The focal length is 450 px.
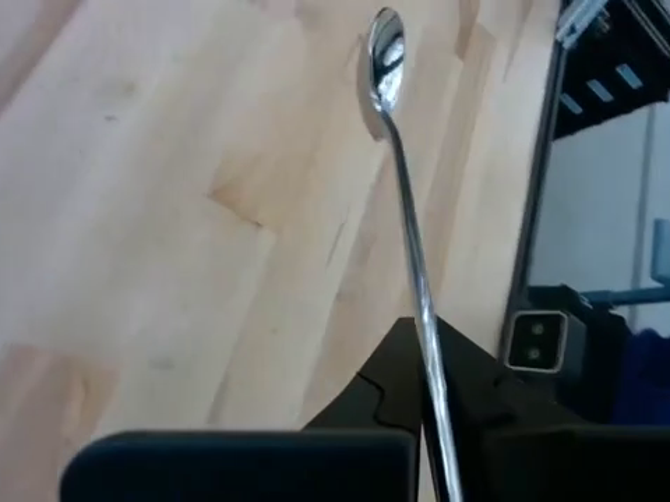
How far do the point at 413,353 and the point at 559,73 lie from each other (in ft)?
1.454

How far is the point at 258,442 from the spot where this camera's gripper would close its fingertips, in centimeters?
7.7

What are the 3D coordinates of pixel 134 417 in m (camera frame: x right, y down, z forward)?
(-0.089, 0.075, 0.208)

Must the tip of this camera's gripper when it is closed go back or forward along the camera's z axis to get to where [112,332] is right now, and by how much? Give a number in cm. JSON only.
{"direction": "forward", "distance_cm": 10.2}

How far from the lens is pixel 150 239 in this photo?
0.224m

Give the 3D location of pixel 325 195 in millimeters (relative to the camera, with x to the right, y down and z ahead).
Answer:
(-5, -33, 275)

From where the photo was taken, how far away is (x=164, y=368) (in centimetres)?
21.7

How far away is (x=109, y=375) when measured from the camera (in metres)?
0.206

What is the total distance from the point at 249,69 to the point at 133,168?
8.9cm

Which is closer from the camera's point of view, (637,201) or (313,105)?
(313,105)

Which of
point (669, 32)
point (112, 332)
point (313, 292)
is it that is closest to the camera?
point (112, 332)

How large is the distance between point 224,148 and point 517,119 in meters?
0.261

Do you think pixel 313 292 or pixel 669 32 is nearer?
pixel 313 292

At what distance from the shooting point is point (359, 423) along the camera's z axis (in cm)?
5.9

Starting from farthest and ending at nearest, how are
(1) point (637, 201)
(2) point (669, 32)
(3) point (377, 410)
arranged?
(1) point (637, 201) → (2) point (669, 32) → (3) point (377, 410)

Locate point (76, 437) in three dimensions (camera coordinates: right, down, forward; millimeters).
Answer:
(-108, 78, 197)

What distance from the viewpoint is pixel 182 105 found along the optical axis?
242 mm

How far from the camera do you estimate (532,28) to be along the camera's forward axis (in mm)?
415

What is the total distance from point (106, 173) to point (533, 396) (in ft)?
0.701

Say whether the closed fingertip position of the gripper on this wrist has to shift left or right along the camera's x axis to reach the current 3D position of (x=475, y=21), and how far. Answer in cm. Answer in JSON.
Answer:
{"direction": "right", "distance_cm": 9.9}

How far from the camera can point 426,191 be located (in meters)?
0.315

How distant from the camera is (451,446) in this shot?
71 millimetres

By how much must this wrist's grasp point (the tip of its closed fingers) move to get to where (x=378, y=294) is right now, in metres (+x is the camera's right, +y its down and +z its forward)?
(0.008, 0.007, 0.174)

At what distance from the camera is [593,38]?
0.525m

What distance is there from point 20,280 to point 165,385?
74 mm

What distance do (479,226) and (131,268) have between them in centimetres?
23.7

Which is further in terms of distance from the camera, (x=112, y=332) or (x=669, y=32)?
(x=669, y=32)
